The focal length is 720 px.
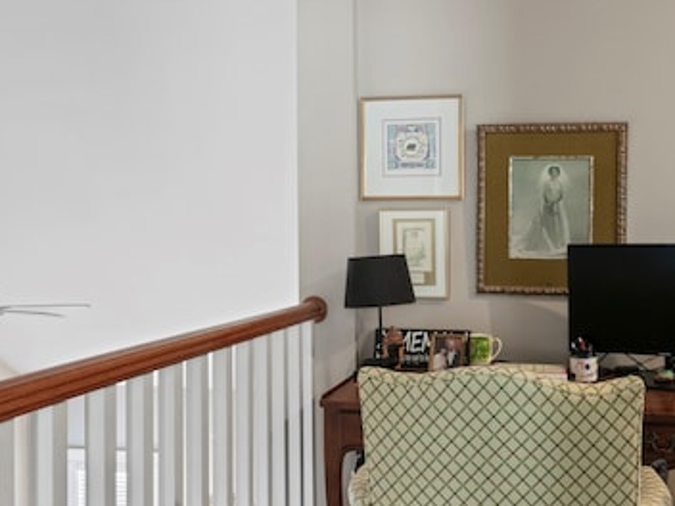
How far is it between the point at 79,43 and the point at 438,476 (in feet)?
8.51

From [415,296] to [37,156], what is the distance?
81.7 inches

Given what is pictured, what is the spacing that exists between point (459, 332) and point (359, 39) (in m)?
1.21

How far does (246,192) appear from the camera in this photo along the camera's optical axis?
11.0 ft

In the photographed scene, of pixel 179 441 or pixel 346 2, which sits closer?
pixel 179 441

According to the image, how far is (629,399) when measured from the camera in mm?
1407

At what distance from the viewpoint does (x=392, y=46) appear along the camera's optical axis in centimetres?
281

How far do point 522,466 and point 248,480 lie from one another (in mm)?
995

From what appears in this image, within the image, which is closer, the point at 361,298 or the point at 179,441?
the point at 179,441

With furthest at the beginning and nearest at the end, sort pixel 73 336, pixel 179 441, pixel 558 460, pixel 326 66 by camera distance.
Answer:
pixel 73 336 → pixel 326 66 → pixel 179 441 → pixel 558 460

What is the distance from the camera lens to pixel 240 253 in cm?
353

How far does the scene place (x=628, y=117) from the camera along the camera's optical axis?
2.55m

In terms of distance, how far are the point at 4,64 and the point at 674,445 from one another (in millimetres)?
3173

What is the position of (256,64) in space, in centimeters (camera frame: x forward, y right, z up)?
(311, -34, 80)

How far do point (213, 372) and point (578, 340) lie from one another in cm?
115

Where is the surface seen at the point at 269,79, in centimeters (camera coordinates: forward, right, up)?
(311, -28, 74)

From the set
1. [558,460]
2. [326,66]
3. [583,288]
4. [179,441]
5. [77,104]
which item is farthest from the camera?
[77,104]

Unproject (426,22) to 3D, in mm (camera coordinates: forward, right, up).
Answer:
(2762, 350, 897)

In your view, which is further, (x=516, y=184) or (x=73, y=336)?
(x=73, y=336)

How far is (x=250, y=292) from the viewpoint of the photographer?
12.1 ft

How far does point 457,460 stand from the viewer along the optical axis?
1.53 m

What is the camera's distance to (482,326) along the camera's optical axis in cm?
275

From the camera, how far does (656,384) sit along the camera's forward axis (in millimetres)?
2247
